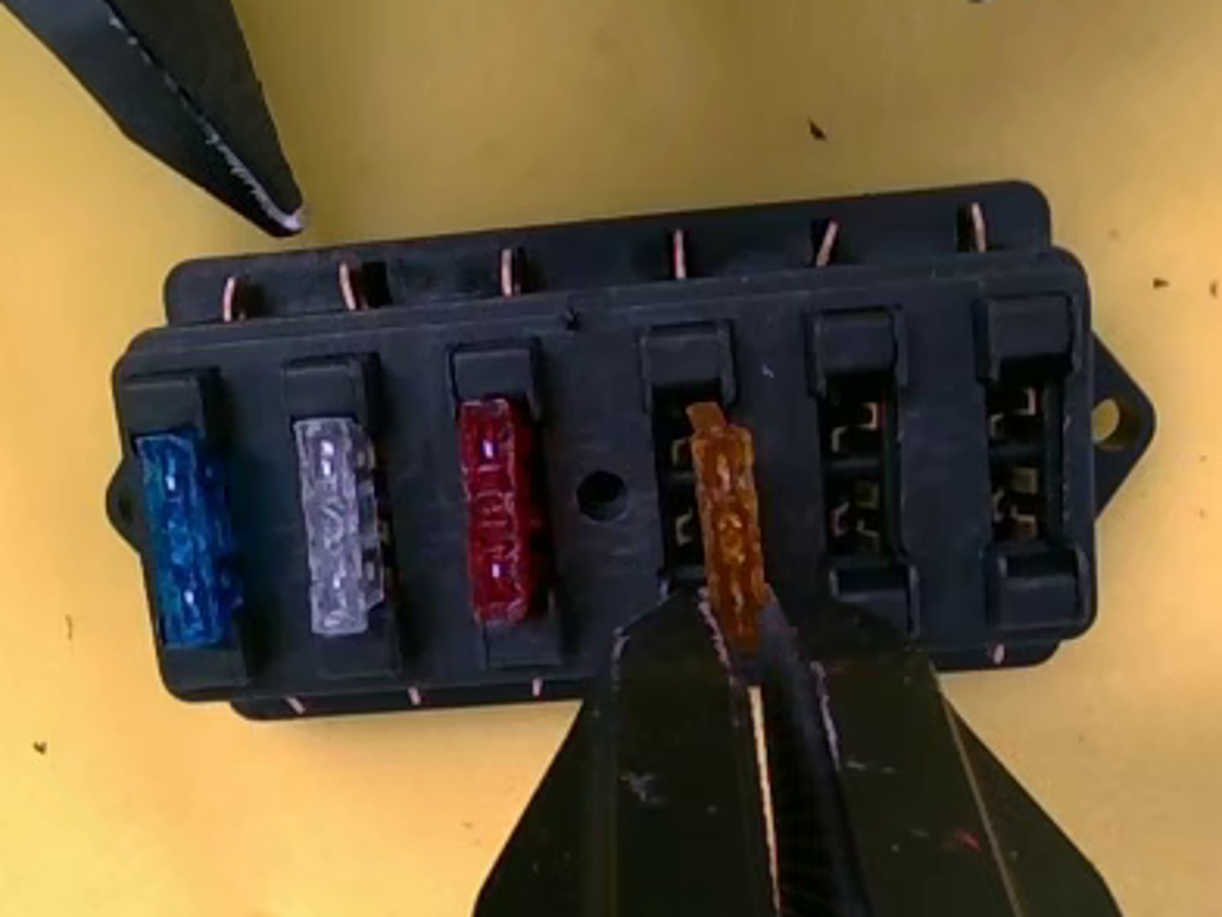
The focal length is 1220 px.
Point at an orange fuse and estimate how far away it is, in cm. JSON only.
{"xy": [724, 447], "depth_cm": 10.5}
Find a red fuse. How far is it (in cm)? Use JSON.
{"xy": [494, 431], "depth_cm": 10.5}
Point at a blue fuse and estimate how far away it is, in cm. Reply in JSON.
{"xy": [188, 534], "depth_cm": 10.9}
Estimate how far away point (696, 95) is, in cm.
13.2
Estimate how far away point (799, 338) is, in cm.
10.7
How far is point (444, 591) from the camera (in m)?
0.113
